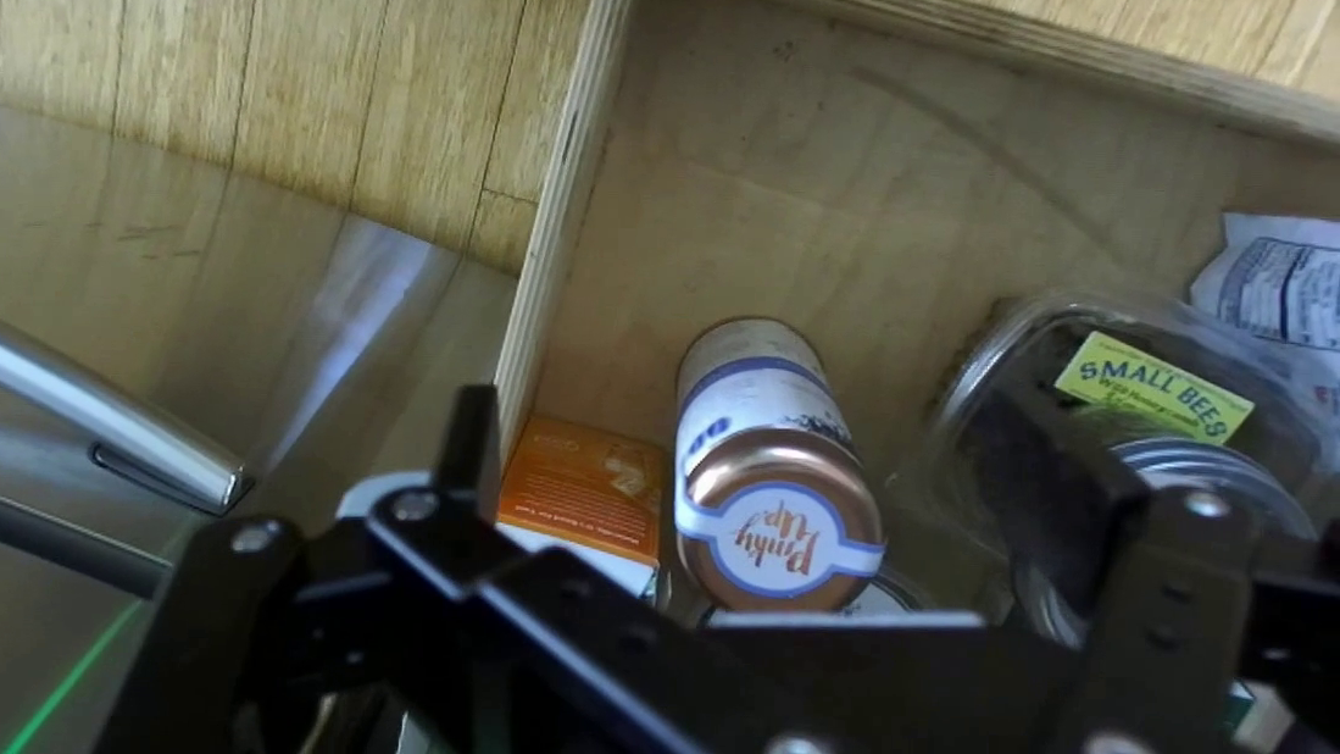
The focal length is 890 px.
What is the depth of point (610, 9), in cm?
29.8
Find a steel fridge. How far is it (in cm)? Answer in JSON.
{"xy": [84, 280], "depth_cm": 64.2}
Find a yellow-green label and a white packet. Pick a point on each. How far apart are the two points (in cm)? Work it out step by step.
Yellow-green label: pixel (1156, 387), depth: about 33.1 cm
White packet: pixel (1285, 280), depth: about 32.8 cm
Difference across the image: about 6.0 cm
Depth difference = 33.1 - 32.8 = 0.3 cm
Total distance = sqrt(difference across the image^2 + depth difference^2) = sqrt(6.0^2 + 0.3^2) = 6.0 cm
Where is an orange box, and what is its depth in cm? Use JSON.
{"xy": [584, 487], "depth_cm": 37.7}
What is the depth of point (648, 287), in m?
0.410
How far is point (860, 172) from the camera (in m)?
0.382
